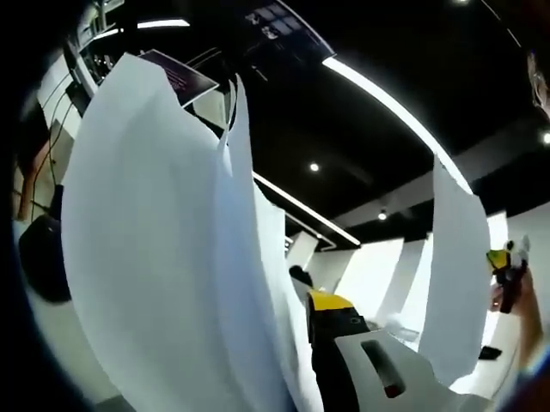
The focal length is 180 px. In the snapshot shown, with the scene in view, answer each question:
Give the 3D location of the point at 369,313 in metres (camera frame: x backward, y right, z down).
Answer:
(-2.847, 1.487, 2.076)

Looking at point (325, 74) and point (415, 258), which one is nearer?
point (325, 74)

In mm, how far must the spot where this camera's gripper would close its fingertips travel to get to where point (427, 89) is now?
2131

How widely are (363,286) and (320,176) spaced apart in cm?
259.5

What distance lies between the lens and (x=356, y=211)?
3771 millimetres

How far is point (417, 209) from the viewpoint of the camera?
265.7 centimetres

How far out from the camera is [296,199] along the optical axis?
4.542 m

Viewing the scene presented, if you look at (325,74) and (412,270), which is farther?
(412,270)

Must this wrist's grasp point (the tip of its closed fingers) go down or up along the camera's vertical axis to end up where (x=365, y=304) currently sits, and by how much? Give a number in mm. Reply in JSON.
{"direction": "down", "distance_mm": 1953}

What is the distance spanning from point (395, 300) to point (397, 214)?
1642mm

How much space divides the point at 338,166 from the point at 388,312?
277.0cm

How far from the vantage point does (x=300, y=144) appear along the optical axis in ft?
9.993

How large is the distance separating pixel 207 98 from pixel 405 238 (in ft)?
15.802

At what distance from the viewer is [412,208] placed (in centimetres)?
272.3

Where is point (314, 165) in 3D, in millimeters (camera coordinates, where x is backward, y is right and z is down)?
(-3284, 419, -764)

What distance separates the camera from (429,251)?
8.363 feet

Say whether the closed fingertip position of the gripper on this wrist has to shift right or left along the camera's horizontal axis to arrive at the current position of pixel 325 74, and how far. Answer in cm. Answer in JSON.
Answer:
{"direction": "right", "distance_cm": 40.0}

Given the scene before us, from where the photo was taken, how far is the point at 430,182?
2.095m

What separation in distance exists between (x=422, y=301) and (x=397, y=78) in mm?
3086

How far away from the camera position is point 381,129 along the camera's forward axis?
199.4 cm

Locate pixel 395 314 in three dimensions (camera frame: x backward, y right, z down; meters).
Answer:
(-2.034, 1.544, 1.614)

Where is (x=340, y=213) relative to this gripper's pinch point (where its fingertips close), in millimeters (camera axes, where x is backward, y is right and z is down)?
(-4037, 1138, 106)

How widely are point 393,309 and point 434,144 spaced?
106.16 inches

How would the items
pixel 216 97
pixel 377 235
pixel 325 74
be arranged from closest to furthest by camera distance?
pixel 325 74 < pixel 216 97 < pixel 377 235

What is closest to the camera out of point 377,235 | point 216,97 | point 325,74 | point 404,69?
point 404,69

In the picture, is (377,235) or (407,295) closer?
(407,295)

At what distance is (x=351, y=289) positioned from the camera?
3863mm
